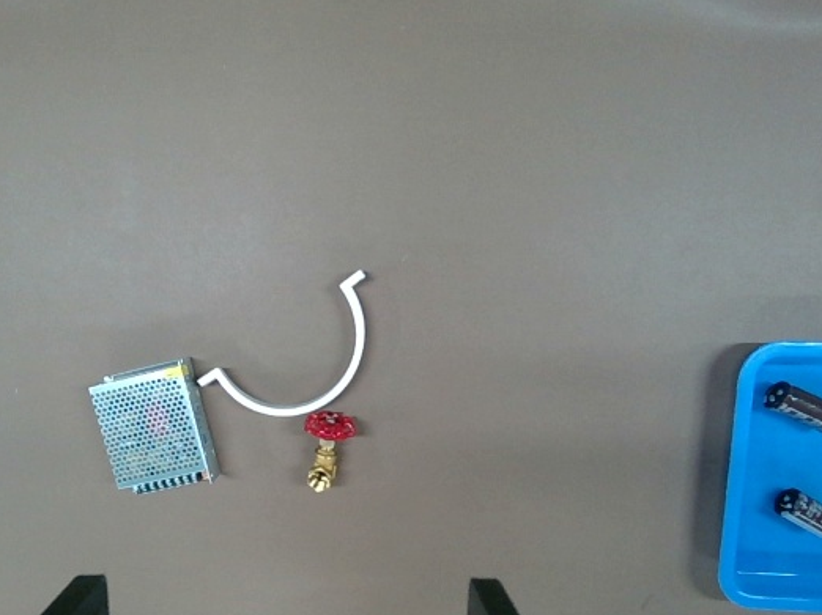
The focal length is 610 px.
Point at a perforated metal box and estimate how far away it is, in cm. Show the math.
Position in the image: (151, 417)
Edges: (138, 370), (170, 487)
Size in the image = √((170 − 138)² + (487 − 370)²) = 121 px
Actual size ≈ 12.4 cm
Distance = focal length × actual size ÷ size in the image = 610 × 12.4 ÷ 121 = 62.5 cm
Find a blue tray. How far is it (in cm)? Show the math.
Position in the image: (770, 559)
Edges: (772, 343), (772, 609)
Size in the image = 609 − 343 = 266 px
Actual size ≈ 26.1 cm
Distance = focal length × actual size ÷ size in the image = 610 × 26.1 ÷ 266 = 59.9 cm
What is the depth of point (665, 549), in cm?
62.5
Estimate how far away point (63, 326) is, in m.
0.643
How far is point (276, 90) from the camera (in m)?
0.593
